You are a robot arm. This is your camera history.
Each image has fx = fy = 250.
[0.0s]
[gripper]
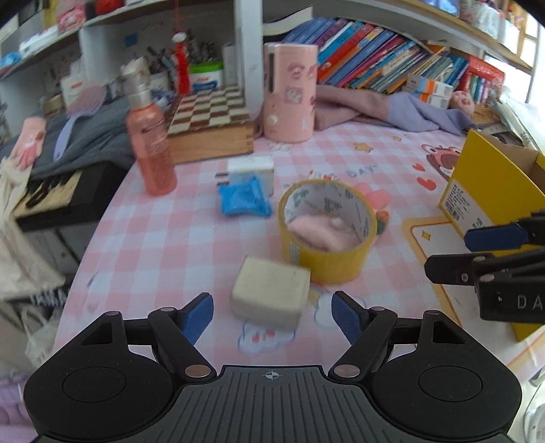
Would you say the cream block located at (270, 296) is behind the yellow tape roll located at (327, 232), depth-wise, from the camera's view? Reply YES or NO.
NO

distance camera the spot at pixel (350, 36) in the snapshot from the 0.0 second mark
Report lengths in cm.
45.4 cm

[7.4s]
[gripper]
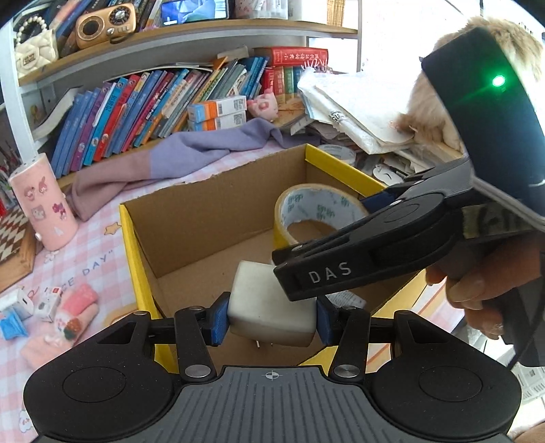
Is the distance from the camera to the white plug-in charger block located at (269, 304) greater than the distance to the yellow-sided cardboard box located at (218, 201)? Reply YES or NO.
NO

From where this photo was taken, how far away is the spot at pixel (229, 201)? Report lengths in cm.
29.4 cm

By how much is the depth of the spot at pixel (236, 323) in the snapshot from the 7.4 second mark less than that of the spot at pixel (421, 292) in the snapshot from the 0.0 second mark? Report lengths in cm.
7.6 cm

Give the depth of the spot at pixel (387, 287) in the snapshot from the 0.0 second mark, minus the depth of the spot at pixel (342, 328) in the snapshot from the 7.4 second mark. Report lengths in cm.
11.0 cm

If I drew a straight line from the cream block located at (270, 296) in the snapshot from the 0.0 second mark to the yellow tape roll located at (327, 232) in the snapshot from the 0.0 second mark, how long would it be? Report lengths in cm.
8.0 cm

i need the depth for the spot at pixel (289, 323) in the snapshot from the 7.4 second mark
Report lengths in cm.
12.1 cm

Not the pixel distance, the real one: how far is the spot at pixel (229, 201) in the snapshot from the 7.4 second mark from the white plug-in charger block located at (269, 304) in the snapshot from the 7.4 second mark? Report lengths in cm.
18.8 cm

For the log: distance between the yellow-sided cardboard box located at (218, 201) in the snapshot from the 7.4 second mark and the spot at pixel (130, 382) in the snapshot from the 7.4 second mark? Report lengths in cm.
24.9 cm

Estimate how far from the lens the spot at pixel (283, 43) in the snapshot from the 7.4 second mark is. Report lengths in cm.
70.2 cm

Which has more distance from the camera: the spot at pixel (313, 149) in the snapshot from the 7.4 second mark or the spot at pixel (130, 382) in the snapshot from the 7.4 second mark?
The spot at pixel (313, 149) in the snapshot from the 7.4 second mark

